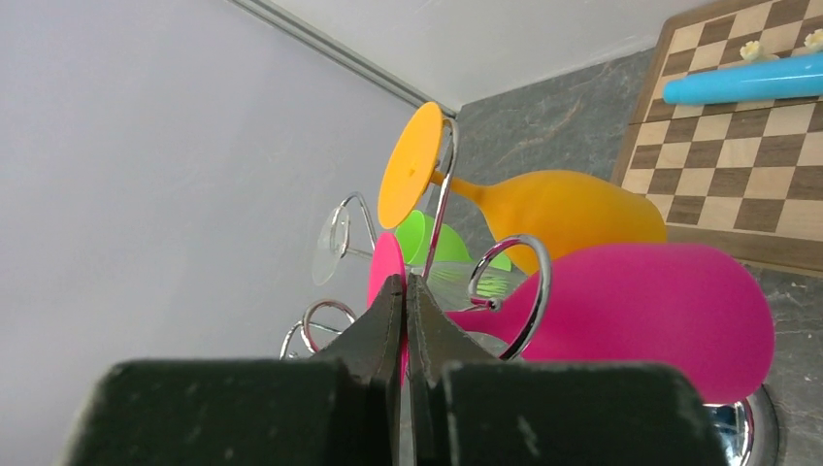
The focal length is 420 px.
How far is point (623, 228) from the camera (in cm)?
24.6
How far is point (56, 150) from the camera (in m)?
0.670
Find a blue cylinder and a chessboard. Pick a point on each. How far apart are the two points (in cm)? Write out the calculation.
Blue cylinder: at (784, 78), depth ≈ 35.1 cm
Chessboard: at (721, 160), depth ≈ 40.3 cm
Offset across the image ≈ 6.2 cm
Depth offset = 40.3 - 35.1 = 5.2 cm
Straight-line distance = √(offset across the image² + depth offset²) = √(6.2² + 5.2²) = 8.1 cm
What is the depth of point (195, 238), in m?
0.776
